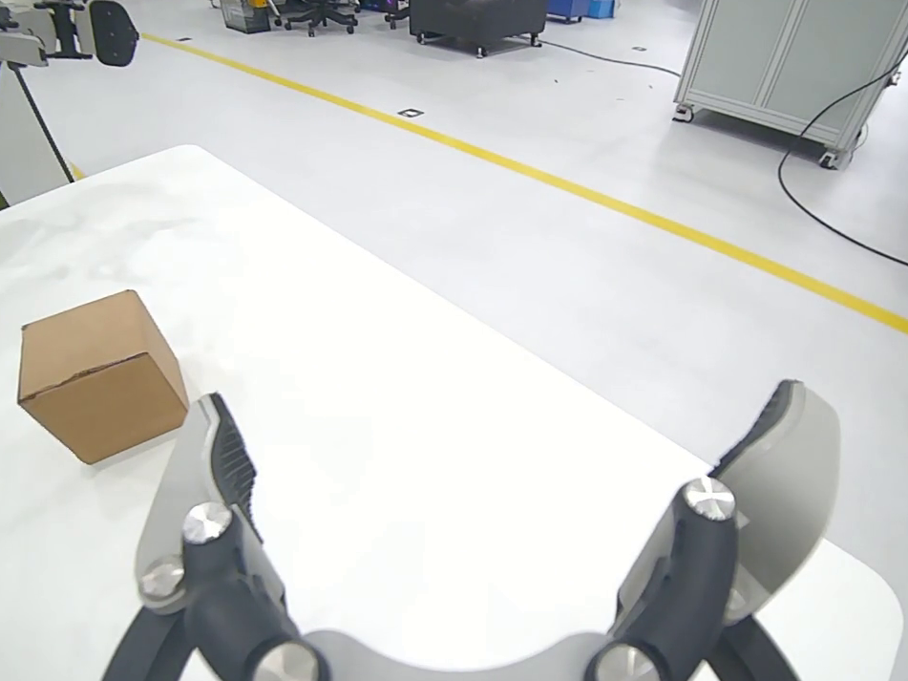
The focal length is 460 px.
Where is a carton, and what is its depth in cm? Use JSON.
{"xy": [96, 376], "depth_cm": 29.7}
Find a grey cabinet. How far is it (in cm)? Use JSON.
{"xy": [799, 23], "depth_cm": 209.5}
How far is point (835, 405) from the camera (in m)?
1.235
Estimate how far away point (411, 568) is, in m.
0.300
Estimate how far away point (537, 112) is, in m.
2.569
